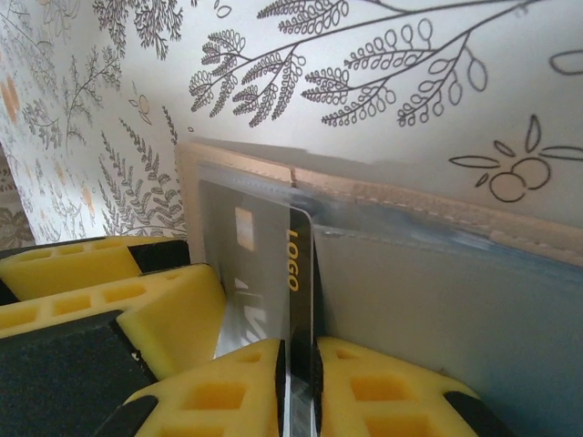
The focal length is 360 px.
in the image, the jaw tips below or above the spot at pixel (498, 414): Above.
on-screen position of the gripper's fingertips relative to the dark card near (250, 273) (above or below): Below.
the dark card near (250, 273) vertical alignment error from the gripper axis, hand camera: 12 millimeters up.
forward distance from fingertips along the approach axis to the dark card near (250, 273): 20 millimeters.
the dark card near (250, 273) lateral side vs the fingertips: Left.
